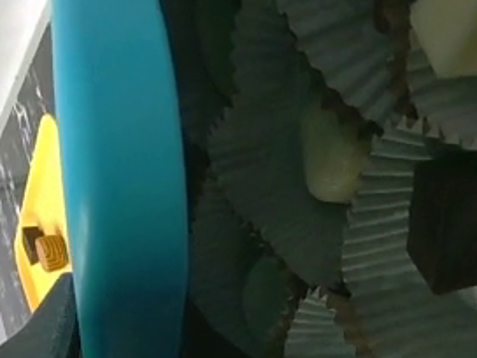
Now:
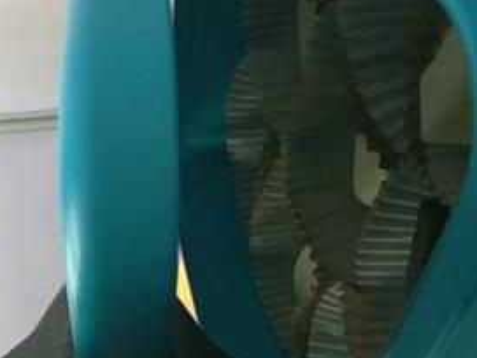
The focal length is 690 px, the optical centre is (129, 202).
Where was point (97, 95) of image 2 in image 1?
moved
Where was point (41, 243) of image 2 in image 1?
out of view
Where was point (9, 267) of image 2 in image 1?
out of view
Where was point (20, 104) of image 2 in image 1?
out of view
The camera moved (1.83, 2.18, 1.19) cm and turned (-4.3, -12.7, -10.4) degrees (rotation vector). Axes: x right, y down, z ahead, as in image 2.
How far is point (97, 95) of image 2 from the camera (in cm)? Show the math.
In image 1: it moved, so can't triangulate
Depth by eye: about 7.4 cm
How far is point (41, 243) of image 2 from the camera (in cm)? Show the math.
In image 1: out of view, so can't triangulate
Depth by eye: about 112.3 cm
